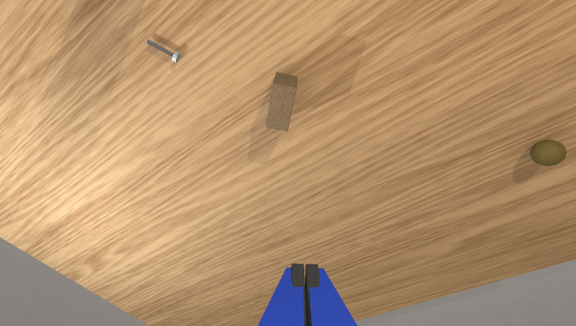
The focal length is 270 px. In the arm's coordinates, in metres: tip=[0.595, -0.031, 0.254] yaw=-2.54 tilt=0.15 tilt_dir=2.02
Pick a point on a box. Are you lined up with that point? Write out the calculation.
Box: at (281, 101)
Going straight down, the gripper lands at: (303, 79)
Gap right in the picture ≈ -0.028 m
Gap up in the picture ≈ -0.014 m
Picture right, in the arm's axes = (cos(yaw), sin(yaw)) = (cos(-2.54), sin(-2.54)) = (-0.824, -0.566)
Picture up, in the arm's axes = (-sin(yaw), cos(yaw)) = (0.566, -0.824)
Move = gap right × picture right + gap up × picture up = -0.028 × (-0.824, -0.566) + (-0.014) × (0.566, -0.824) = (0.015, 0.027) m
Target = tip + move = (0.595, -0.031) + (0.015, 0.027) = (0.610, -0.004) m
Distance to move = √(0.015² + 0.027²) = 0.031 m
Lined up (within 0.02 m)? 0.031 ≥ 0.02, so no
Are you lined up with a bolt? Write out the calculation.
Bolt: at (166, 51)
Going straight down, the gripper lands at: (303, 79)
Gap right in the picture ≈ -0.186 m
Gap up in the picture ≈ 0.037 m
Picture right, in the arm's axes = (cos(yaw), sin(yaw)) = (cos(-2.54), sin(-2.54)) = (-0.824, -0.566)
Picture up, in the arm's axes = (-sin(yaw), cos(yaw)) = (0.566, -0.824)
Move = gap right × picture right + gap up × picture up = -0.186 × (-0.824, -0.566) + 0.037 × (0.566, -0.824) = (0.174, 0.075) m
Target = tip + move = (0.595, -0.031) + (0.174, 0.075) = (0.769, 0.044) m
Distance to move = √(0.174² + 0.075²) = 0.189 m
Lined up (within 0.02 m)? 0.189 ≥ 0.02, so no
